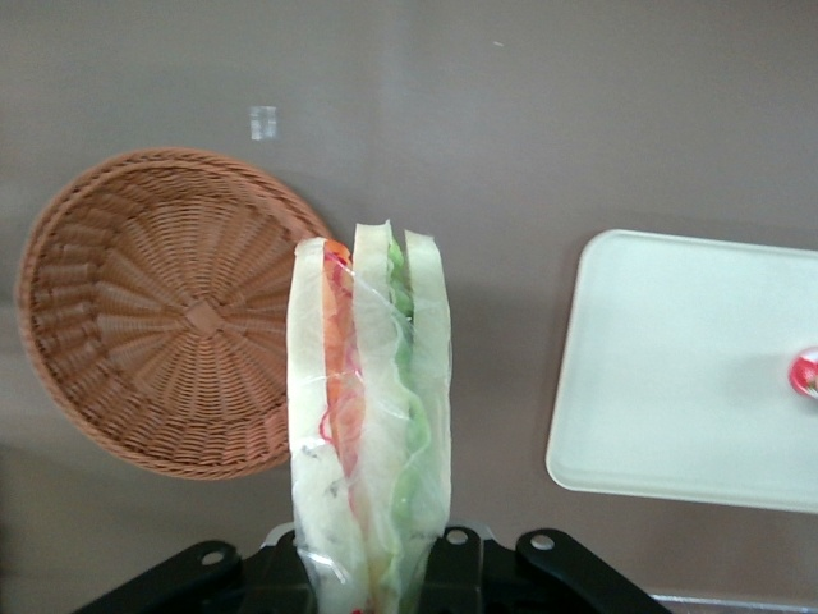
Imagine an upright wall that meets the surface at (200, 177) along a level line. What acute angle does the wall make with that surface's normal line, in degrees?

67

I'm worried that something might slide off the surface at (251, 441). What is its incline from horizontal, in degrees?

59

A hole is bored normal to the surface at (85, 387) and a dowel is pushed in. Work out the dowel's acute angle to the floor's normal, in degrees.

59

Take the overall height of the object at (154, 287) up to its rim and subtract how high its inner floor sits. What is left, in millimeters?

43

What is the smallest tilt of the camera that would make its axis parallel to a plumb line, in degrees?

11

